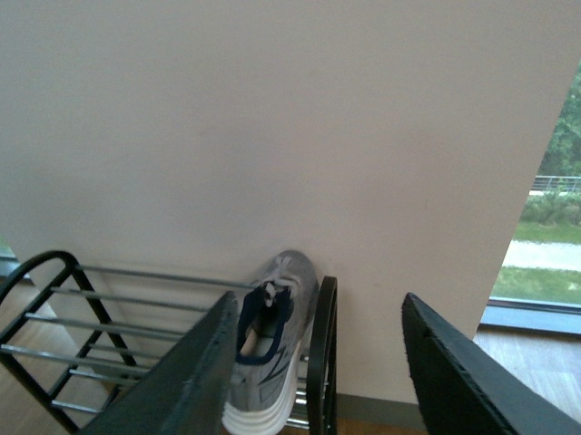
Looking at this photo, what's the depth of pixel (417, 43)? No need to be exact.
37 cm

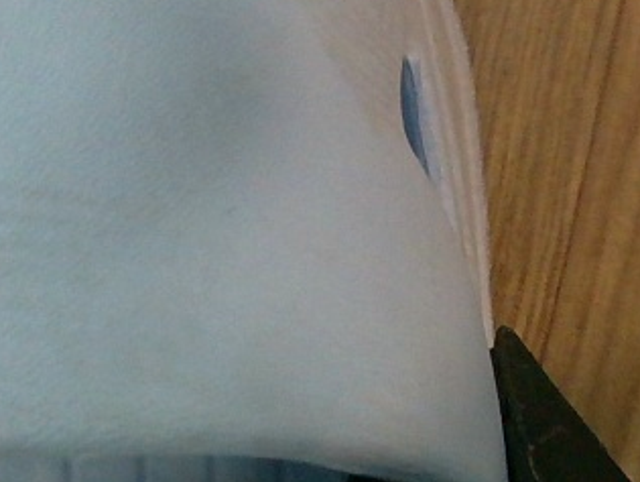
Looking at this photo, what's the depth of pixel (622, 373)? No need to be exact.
13 cm

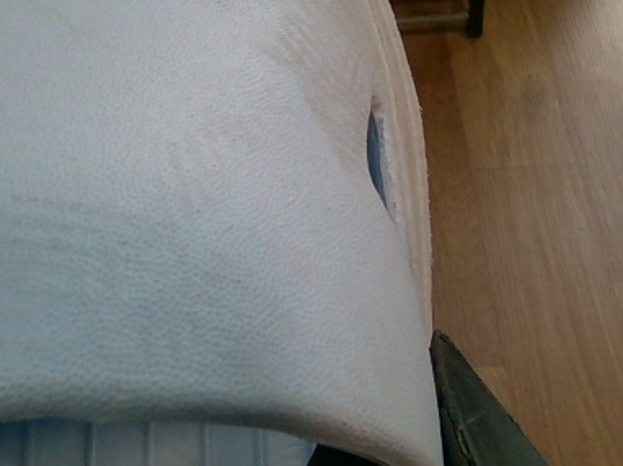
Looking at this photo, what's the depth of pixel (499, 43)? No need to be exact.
77 cm

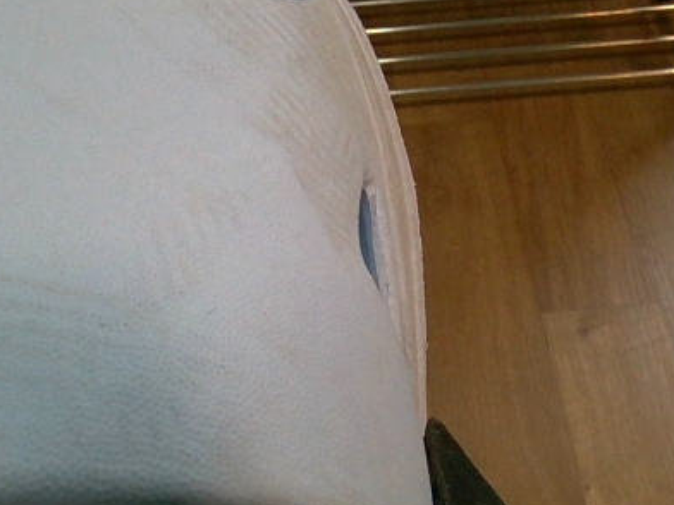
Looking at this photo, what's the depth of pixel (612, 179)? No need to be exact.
65 cm

